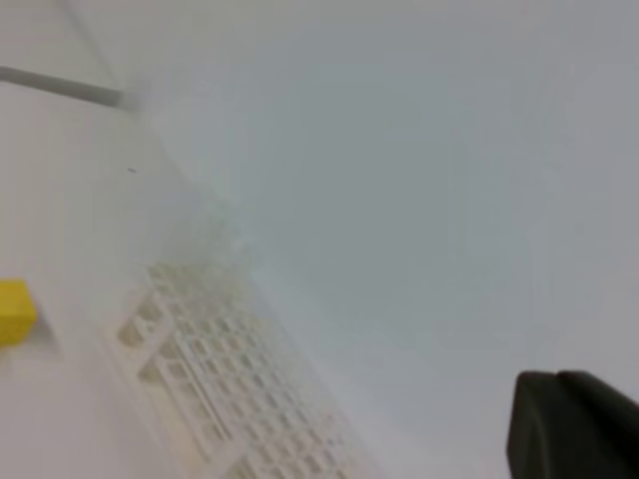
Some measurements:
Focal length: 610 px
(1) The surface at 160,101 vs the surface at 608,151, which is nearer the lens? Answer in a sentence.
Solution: Between the surface at 160,101 and the surface at 608,151, the lens is nearest to the surface at 608,151.
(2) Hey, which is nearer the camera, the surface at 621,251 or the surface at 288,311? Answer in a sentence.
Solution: From the camera's viewpoint, the closer of the surface at 621,251 and the surface at 288,311 is the surface at 621,251.
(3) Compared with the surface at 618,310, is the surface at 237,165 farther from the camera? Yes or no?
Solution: yes
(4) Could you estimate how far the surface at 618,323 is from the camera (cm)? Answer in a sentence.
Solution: The surface at 618,323 lies at roughly 43.1 cm from the camera.
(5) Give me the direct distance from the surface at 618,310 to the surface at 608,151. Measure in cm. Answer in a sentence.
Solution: The vector from the surface at 618,310 to the surface at 608,151 has a length of 11.4 cm.
